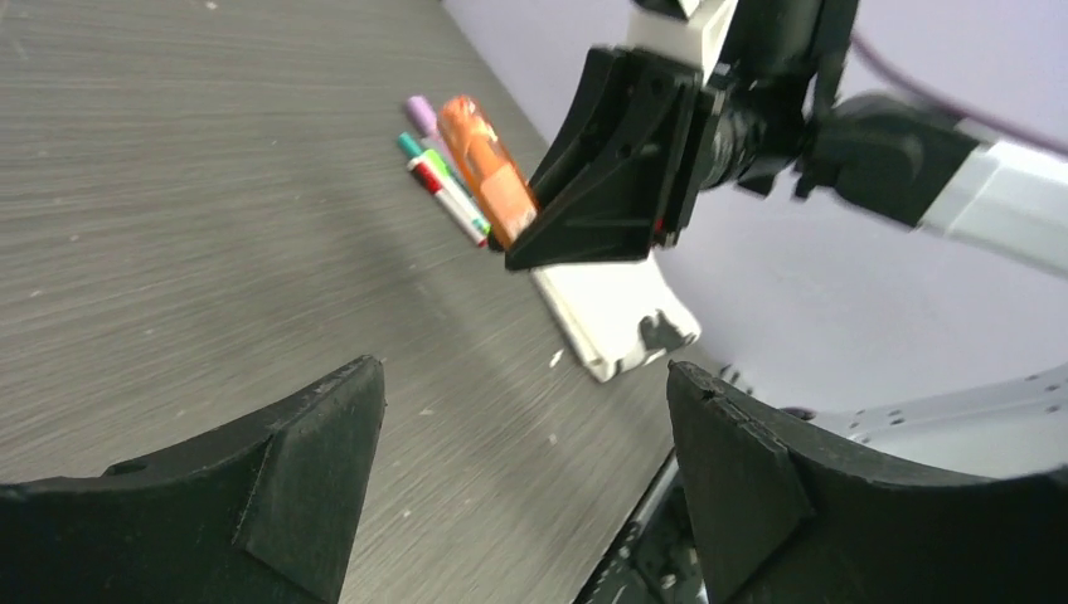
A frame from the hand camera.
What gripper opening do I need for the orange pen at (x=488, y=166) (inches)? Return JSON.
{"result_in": 0.9}
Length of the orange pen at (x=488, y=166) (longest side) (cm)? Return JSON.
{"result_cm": 6.9}
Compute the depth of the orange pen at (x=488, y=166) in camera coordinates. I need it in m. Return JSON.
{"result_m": 0.245}
